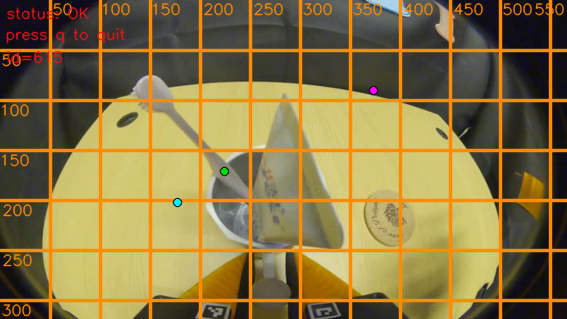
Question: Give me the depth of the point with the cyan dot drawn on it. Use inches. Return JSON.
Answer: {"value_in": 7.7}

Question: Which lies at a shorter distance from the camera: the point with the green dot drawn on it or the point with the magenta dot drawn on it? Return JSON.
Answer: {"value": "point with the green dot drawn on it"}

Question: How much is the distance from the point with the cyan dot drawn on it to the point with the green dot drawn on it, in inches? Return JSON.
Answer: {"value_in": 5.5}

